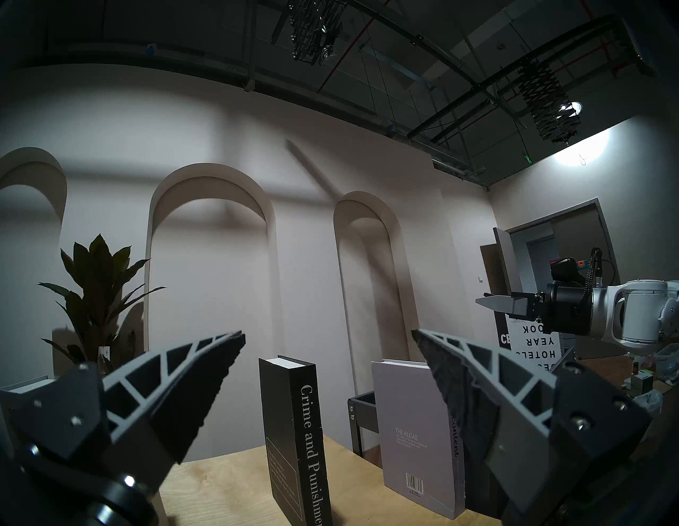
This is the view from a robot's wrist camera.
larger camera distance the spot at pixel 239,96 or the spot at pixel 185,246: the spot at pixel 239,96
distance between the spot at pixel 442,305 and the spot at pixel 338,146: 185 cm
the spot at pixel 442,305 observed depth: 253 cm
